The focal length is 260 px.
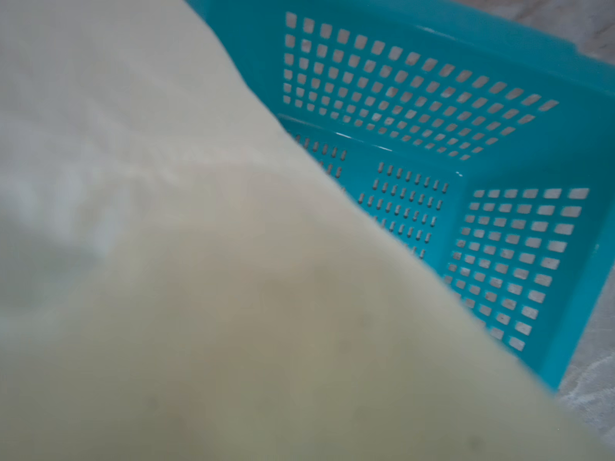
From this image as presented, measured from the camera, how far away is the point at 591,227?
0.157m

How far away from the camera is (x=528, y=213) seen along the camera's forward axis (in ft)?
0.635

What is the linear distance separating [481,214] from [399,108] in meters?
0.111

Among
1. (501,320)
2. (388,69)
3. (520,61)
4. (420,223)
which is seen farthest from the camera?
(420,223)

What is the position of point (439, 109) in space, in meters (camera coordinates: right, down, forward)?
(0.091, -0.078, 0.186)

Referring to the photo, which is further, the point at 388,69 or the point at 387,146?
the point at 387,146

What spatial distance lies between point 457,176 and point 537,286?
4.29 inches

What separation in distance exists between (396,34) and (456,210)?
6.38 inches

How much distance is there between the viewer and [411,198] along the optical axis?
9.88 inches

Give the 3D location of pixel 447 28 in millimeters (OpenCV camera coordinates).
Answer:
(70, -94, 137)

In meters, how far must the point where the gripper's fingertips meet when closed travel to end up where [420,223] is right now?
0.201

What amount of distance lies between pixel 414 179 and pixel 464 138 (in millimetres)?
48

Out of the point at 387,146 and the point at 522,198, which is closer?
the point at 522,198

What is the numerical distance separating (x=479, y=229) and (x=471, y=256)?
0.023 meters

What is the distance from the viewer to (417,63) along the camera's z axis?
157 mm

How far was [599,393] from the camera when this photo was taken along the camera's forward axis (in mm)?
275

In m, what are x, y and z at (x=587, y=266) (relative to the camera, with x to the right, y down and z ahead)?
(0.159, 0.019, 0.156)

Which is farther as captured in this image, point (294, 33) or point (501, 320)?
point (501, 320)

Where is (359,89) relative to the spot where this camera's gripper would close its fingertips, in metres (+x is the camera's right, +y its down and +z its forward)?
(0.041, -0.146, 0.094)

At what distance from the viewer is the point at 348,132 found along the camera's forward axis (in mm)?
236

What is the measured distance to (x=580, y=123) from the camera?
15.9 centimetres

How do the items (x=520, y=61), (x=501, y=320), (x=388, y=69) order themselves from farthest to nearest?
(x=501, y=320)
(x=388, y=69)
(x=520, y=61)

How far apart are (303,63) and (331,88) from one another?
26 millimetres

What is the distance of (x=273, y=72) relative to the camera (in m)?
0.188

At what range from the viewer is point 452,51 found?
145mm
